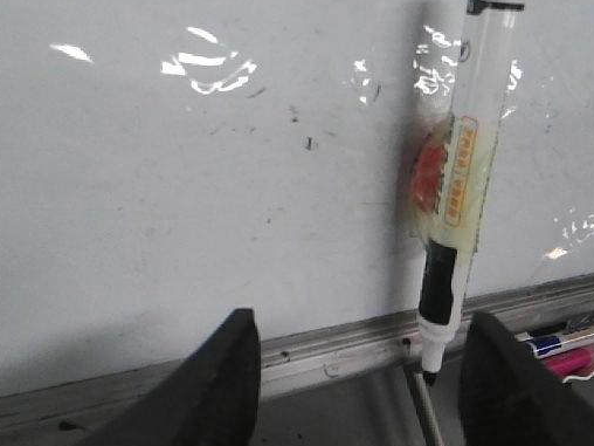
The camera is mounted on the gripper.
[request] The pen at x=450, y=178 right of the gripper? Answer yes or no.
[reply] yes
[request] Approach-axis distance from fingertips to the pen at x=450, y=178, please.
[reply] 2.5 in
